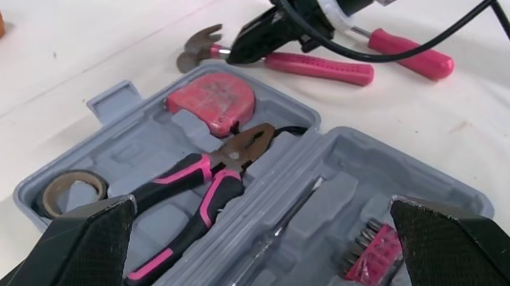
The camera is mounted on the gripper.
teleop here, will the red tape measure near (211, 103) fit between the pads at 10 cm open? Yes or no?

Yes.

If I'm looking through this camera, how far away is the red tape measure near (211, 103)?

29 cm.

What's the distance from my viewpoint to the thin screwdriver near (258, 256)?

22 cm.

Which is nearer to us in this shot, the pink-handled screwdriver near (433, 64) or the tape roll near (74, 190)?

The tape roll.

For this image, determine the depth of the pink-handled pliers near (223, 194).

24 cm.

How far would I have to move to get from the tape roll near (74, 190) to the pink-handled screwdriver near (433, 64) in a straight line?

33 cm.

